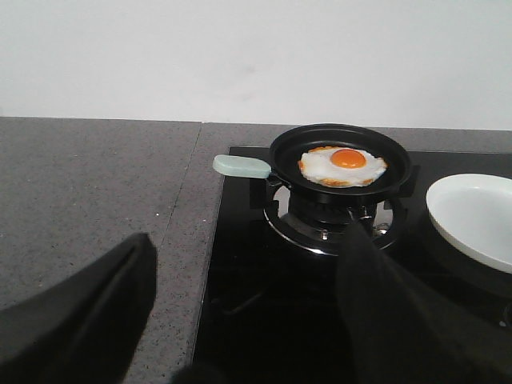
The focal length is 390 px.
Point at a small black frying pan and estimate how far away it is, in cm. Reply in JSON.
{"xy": [290, 164], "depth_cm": 48.9}
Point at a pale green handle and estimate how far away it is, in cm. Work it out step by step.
Position in the image: (242, 167)
Endpoints: (212, 164), (271, 169)
Size in pixels = sqrt((271 - 212)^2 + (169 - 164)^2) = 59 px
Real size ≈ 6.4 cm
Distance from the camera = focal length * real size / size in pixels = 390 * 6.4 / 59 = 42.3 cm
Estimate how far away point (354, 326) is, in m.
0.11
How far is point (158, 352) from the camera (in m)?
0.35
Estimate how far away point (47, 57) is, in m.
0.69
